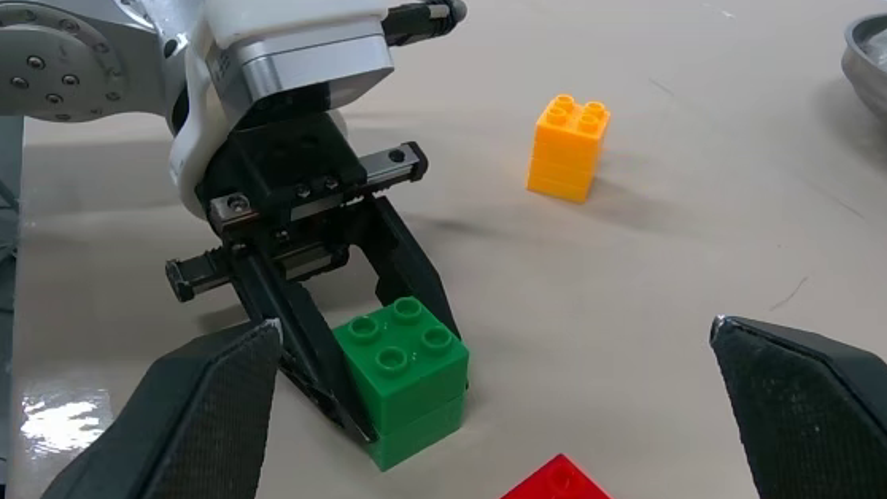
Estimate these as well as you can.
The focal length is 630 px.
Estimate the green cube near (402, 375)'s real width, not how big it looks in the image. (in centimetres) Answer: That'd be about 3.3 cm.
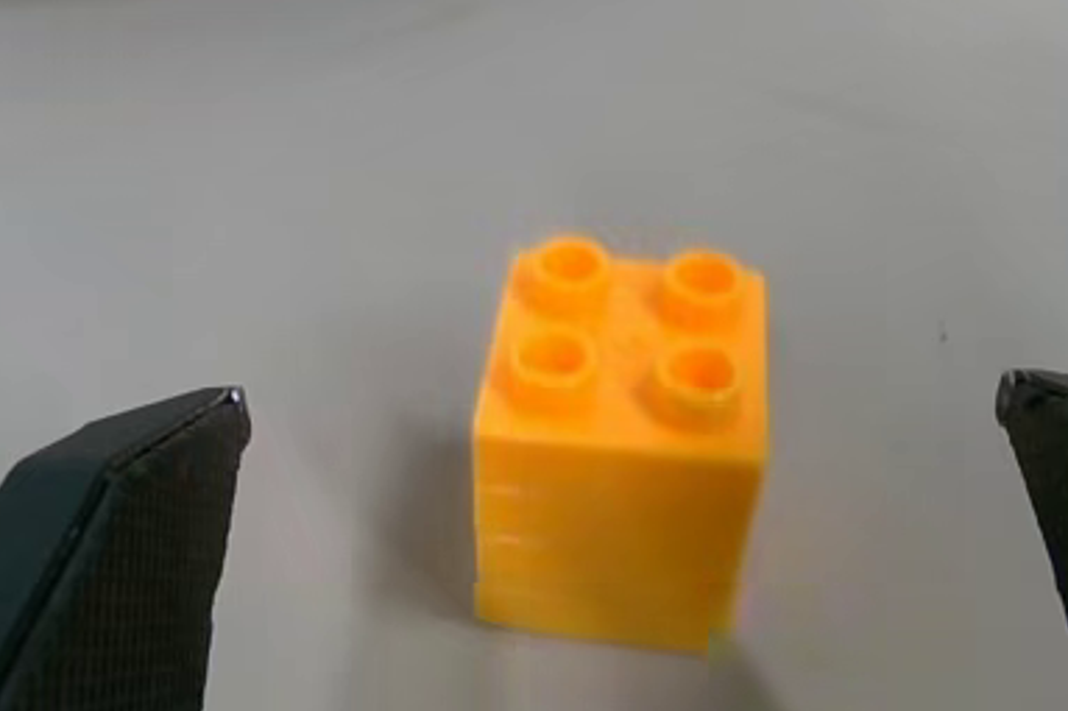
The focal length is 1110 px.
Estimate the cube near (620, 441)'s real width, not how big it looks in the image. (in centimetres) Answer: That'd be about 3.1 cm.
